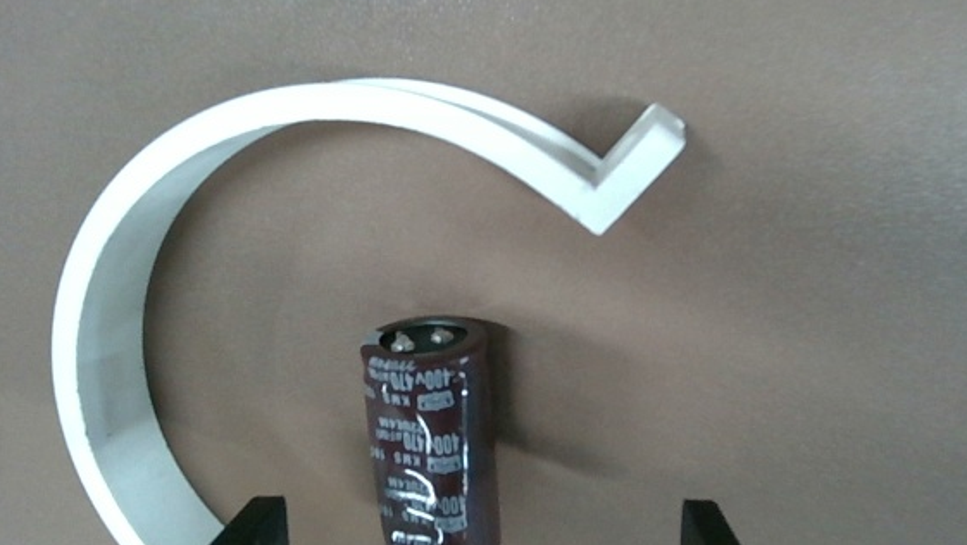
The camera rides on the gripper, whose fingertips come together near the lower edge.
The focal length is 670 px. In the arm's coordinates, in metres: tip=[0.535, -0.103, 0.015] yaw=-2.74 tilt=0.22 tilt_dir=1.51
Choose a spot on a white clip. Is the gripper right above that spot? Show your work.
White clip: pixel (123, 259)
Going straight down, the gripper lands at: (484, 536)
Offset right in the picture ~ -0.088 m
Offset up in the picture ~ 0.068 m
Picture right, in the arm's axes = (cos(yaw), sin(yaw)) = (cos(-2.74), sin(-2.74)) = (-0.920, -0.391)
Picture up, in the arm's axes = (-sin(yaw), cos(yaw)) = (0.391, -0.920)
Move = offset right * picture right + offset up * picture up = -0.088 * (-0.920, -0.391) + 0.068 * (0.391, -0.920) = (0.108, -0.028) m
Goal = tip + move = (0.535, -0.103) + (0.108, -0.028) = (0.643, -0.131) m
Length of the move = sqrt(0.108**2 + (-0.028)**2) = 0.112 m
Lined up (within 0.02 m)? 0.112 >= 0.02, so no
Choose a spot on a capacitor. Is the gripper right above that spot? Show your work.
Capacitor: pixel (431, 447)
Going straight down, the gripper lands at: (484, 536)
Offset right in the picture ~ -0.010 m
Offset up in the picture ~ 0.027 m
Picture right, in the arm's axes = (cos(yaw), sin(yaw)) = (cos(-2.74), sin(-2.74)) = (-0.920, -0.391)
Picture up, in the arm's axes = (-sin(yaw), cos(yaw)) = (0.391, -0.920)
Move = offset right * picture right + offset up * picture up = -0.010 * (-0.920, -0.391) + 0.027 * (0.391, -0.920) = (0.020, -0.021) m
Goal = tip + move = (0.535, -0.103) + (0.020, -0.021) = (0.555, -0.124) m
Length of the move = sqrt(0.020**2 + (-0.021)**2) = 0.029 m
Lined up (within 0.02 m)? 0.029 >= 0.02, so no
